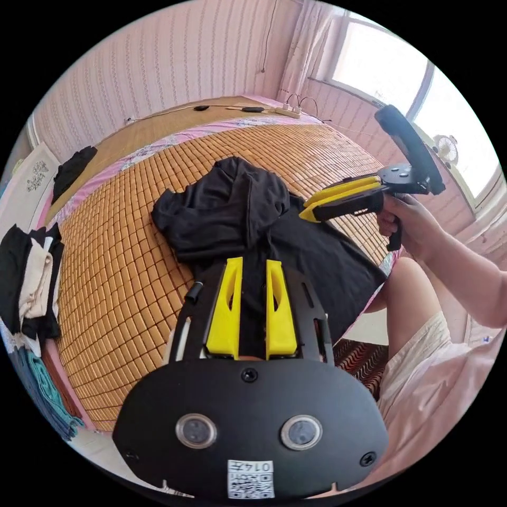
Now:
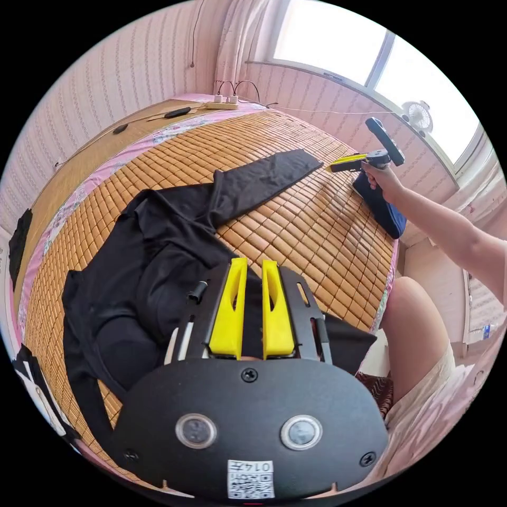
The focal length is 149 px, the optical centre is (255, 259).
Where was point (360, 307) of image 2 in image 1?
[371, 249]
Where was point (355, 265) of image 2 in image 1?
[369, 226]
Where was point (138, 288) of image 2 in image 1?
[239, 191]
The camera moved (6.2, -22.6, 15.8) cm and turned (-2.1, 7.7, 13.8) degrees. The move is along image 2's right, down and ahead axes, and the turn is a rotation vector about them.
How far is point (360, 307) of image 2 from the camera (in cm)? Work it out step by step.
In image 1: (371, 249)
Lens distortion: too large to triangulate
Depth ≈ 26.3 cm
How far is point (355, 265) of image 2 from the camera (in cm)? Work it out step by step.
In image 1: (369, 226)
Lens distortion: too large to triangulate
Depth ≈ 29.9 cm
